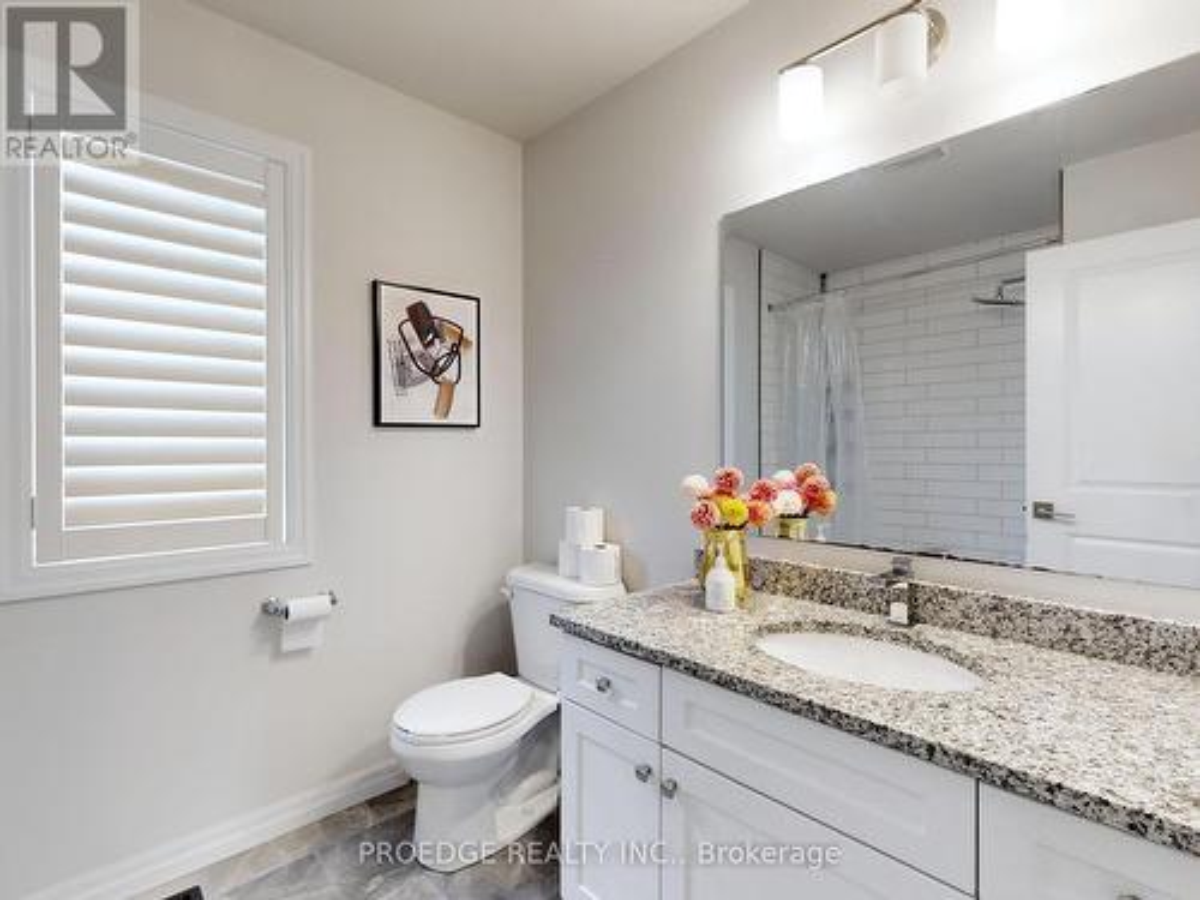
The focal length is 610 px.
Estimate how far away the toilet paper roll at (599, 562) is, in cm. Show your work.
Opposite edges: (602, 543), (602, 586)
Physical size ≈ 14.6 cm
Size in the image = 586 − 543 = 43 px
Distance = focal length × physical size ÷ size in the image = 610 × 14.6 ÷ 43 = 207.1 cm
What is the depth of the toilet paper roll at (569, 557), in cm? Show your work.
Opposite edges: (569, 541), (568, 577)
Physical size ≈ 12.9 cm
Size in the image = √((569 − 568)² + (577 − 541)²) = 36 px
Distance = focal length × physical size ÷ size in the image = 610 × 12.9 ÷ 36 = 218.6 cm
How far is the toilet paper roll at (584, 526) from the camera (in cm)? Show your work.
Opposite edges: (583, 507), (583, 547)
Physical size ≈ 14.0 cm
Size in the image = 547 − 507 = 40 px
Distance = focal length × physical size ÷ size in the image = 610 × 14.0 ÷ 40 = 213.5 cm
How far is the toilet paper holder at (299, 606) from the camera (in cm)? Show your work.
Opposite edges: (261, 611), (338, 602)
Physical size ≈ 23.6 cm
Size in the image = √((338 − 261)² + (611 − 602)²) = 78 px
Distance = focal length × physical size ÷ size in the image = 610 × 23.6 ÷ 78 = 184.6 cm
